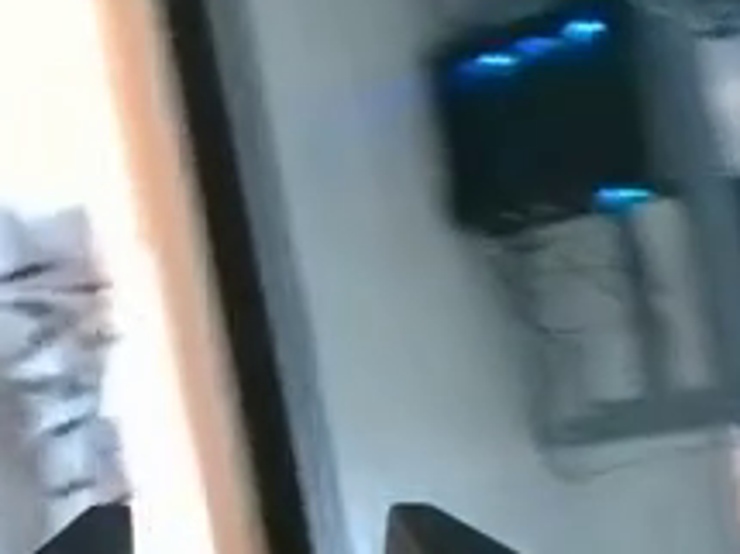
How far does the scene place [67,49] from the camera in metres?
0.28

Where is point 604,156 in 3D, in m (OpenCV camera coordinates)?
(0.481, -0.251, 2.530)

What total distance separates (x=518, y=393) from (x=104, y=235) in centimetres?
249.3

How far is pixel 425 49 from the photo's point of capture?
2.71 metres

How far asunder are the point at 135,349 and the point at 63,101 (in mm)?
66

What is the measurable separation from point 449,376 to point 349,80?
2.128ft

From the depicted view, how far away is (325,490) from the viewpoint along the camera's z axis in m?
0.33

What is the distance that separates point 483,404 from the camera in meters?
2.54

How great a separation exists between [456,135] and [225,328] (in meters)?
2.35

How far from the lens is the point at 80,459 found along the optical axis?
0.14 meters

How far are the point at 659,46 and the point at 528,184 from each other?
0.39 metres

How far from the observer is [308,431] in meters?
0.33

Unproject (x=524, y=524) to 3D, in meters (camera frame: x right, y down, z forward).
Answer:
(0.337, 0.563, 2.590)

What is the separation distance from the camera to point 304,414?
32.6 cm

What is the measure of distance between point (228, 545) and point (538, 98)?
2.36m

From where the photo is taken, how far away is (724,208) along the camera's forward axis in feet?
8.47

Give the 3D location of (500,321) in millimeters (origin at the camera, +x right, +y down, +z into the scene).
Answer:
(294, 111, 2738)

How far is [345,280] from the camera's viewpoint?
2.11 m
